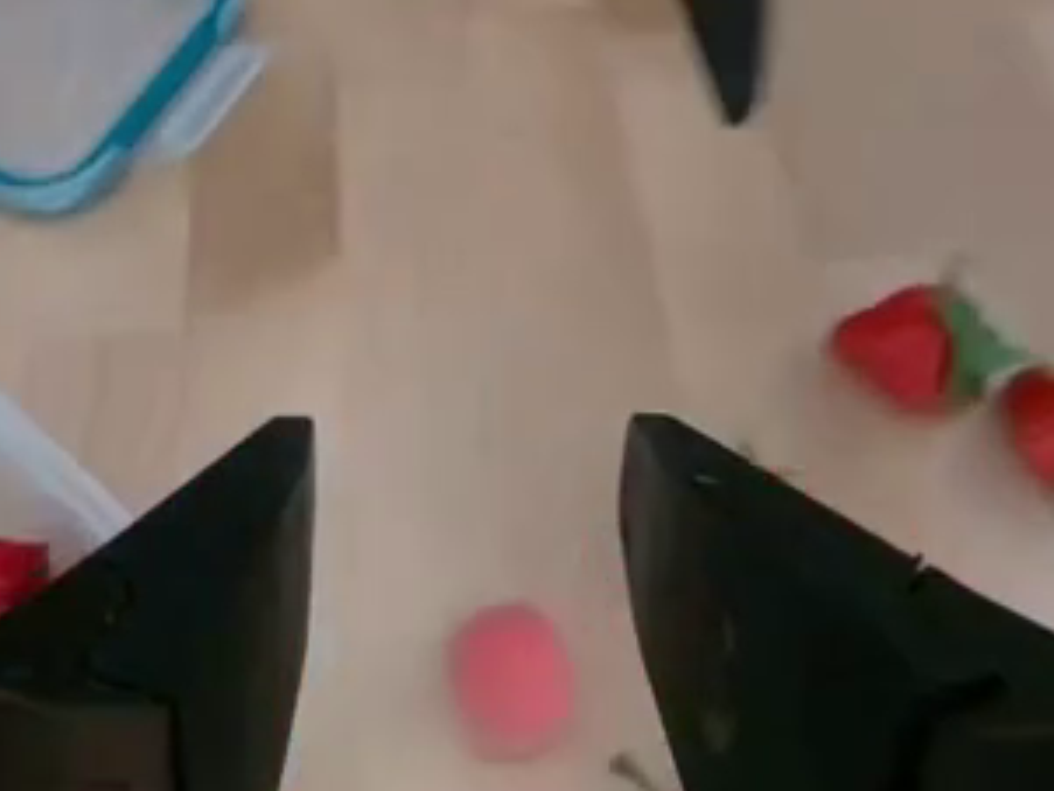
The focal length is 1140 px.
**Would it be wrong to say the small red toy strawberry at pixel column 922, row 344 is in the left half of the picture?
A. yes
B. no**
A

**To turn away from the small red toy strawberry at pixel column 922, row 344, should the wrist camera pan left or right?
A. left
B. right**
A

